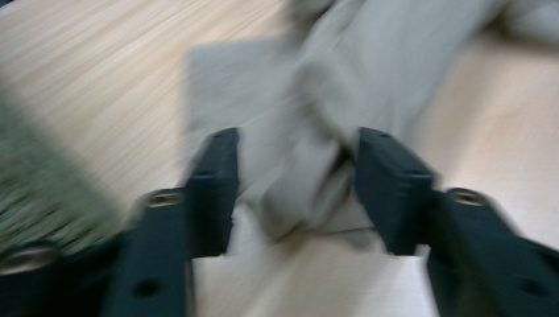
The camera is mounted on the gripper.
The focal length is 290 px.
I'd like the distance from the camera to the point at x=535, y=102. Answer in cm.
20 centimetres.
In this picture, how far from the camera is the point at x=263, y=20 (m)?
0.27 metres.
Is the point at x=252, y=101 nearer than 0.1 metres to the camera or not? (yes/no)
No.
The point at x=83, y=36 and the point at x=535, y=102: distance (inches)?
15 inches.
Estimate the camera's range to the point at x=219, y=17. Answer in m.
0.28 metres.
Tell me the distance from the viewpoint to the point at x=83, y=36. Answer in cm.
28 centimetres.
